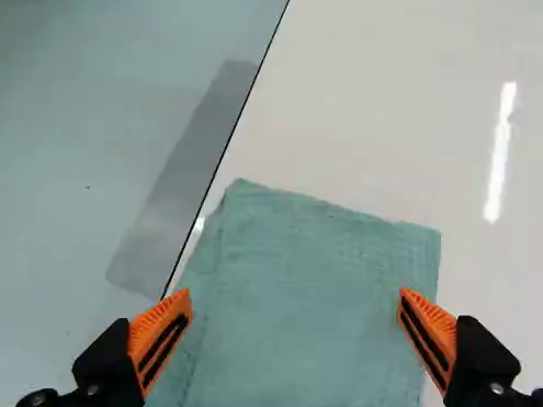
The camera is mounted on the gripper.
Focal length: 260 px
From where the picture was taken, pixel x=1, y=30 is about 166.7cm away.
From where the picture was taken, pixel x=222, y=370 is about 16.5cm away.
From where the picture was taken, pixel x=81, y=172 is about 121.7cm away.
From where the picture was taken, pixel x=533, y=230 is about 19.8cm away.
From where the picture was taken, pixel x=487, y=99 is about 25.4cm away.
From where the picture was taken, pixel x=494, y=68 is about 26.9cm away.
